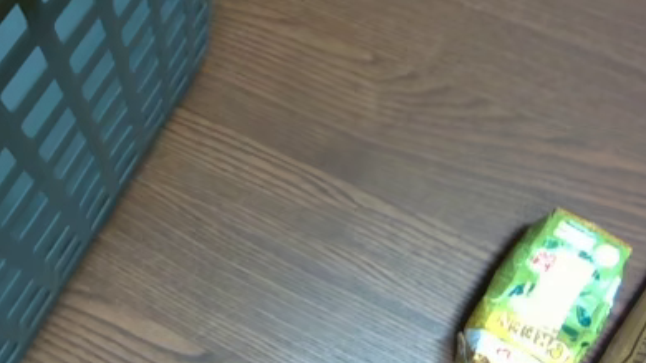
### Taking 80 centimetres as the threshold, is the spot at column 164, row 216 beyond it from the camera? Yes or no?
no

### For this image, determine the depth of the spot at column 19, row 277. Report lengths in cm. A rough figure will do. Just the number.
28

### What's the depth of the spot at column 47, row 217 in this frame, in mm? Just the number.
279

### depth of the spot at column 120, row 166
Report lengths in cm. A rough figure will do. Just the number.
35

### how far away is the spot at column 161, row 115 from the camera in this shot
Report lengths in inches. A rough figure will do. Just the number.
15

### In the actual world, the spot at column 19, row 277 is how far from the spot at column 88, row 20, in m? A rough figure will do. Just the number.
0.15

